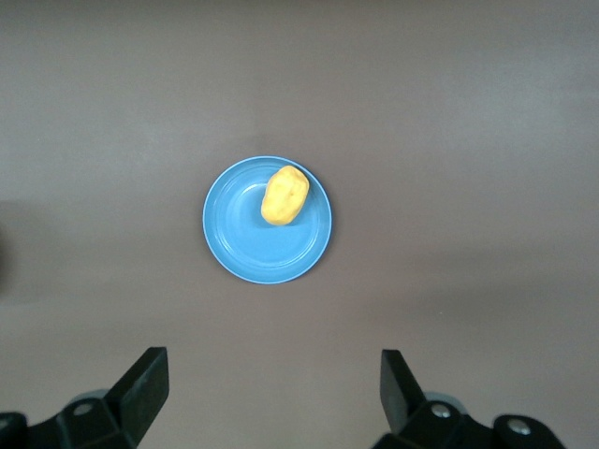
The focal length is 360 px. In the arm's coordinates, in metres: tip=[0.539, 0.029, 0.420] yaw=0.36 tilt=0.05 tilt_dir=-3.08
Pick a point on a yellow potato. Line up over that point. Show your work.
Yellow potato: pixel (287, 186)
Where the gripper would land: (304, 236)
Gap right in the picture ≈ -0.022 m
Gap up in the picture ≈ 0.079 m
Picture right, in the arm's axes = (cos(yaw), sin(yaw)) = (cos(0.36), sin(0.36)) = (0.936, 0.352)
Picture up, in the arm's axes = (-sin(yaw), cos(yaw)) = (-0.352, 0.936)
Move = gap right × picture right + gap up × picture up = -0.022 × (0.936, 0.352) + 0.079 × (-0.352, 0.936) = (-0.048, 0.066) m
Target = tip + move = (0.539, 0.029) + (-0.048, 0.066) = (0.491, 0.095) m
Length of the move = √((-0.048)² + 0.066²) = 0.082 m
Lined up to begin with (within 0.02 m)? 0.082 ≥ 0.02, so no
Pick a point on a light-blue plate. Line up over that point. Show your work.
Light-blue plate: pixel (263, 253)
Where the gripper would land: (304, 236)
Gap right in the picture ≈ -0.066 m
Gap up in the picture ≈ -0.027 m
Picture right, in the arm's axes = (cos(yaw), sin(yaw)) = (cos(0.36), sin(0.36)) = (0.936, 0.352)
Picture up, in the arm's axes = (-sin(yaw), cos(yaw)) = (-0.352, 0.936)
Move = gap right × picture right + gap up × picture up = -0.066 × (0.936, 0.352) + (-0.027) × (-0.352, 0.936) = (-0.052, -0.049) m
Target = tip + move = (0.539, 0.029) + (-0.052, -0.049) = (0.487, -0.020) m
Length of the move = √((-0.052)² + (-0.049)²) = 0.071 m
Lined up to begin with (within 0.02 m)? 0.071 ≥ 0.02, so no
